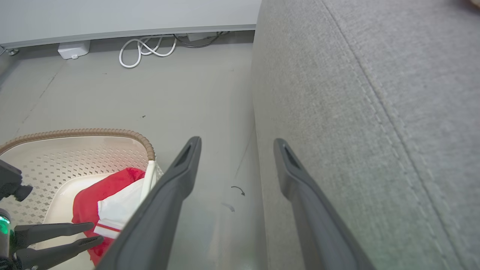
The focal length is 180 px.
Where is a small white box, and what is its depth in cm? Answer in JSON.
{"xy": [74, 49], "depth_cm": 62.4}
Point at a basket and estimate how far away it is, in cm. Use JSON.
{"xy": [75, 132], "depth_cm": 28.5}
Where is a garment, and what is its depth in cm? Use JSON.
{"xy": [98, 199], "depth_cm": 33.0}
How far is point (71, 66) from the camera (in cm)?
61.3
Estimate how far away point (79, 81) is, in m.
0.574
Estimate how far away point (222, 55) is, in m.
0.646
